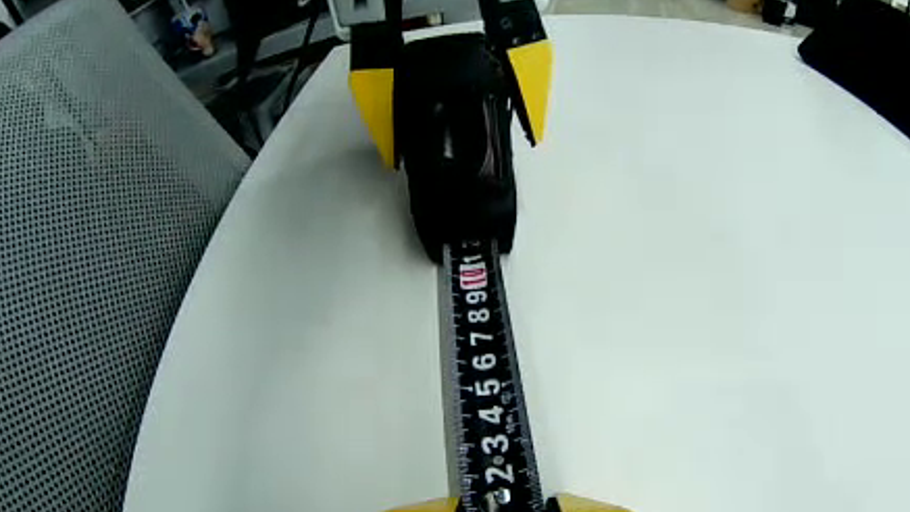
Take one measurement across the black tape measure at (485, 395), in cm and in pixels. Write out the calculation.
True size: about 2.4 cm
Edge pixels: (448, 402), (522, 390)
Size in the image = sqrt((522 - 448)^2 + (402 - 390)^2) = 75 px
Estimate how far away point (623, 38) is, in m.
0.395
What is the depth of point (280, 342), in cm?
17.2
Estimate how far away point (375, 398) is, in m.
0.153
